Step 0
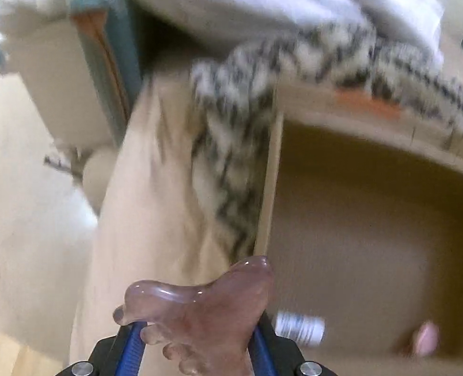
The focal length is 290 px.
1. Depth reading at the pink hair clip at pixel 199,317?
0.091 metres
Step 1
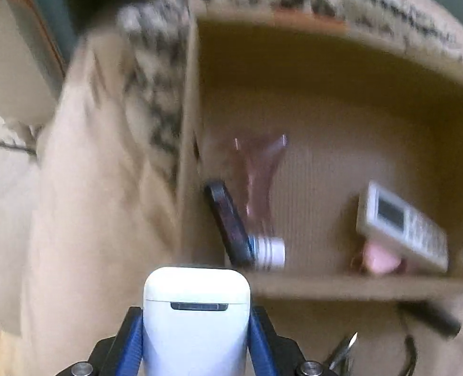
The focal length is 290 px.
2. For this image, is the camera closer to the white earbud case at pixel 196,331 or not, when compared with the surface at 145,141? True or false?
true
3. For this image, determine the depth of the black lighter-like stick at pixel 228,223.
0.231 metres
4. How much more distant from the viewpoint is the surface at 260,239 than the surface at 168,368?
0.152 metres
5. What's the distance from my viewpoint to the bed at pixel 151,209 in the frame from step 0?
0.344 metres
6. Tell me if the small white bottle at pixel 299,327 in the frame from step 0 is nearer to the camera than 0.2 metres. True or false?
false
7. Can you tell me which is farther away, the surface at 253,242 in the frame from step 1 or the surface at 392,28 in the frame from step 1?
the surface at 392,28 in the frame from step 1
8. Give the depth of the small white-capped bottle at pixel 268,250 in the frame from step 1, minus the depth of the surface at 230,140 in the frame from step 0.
-0.085 metres
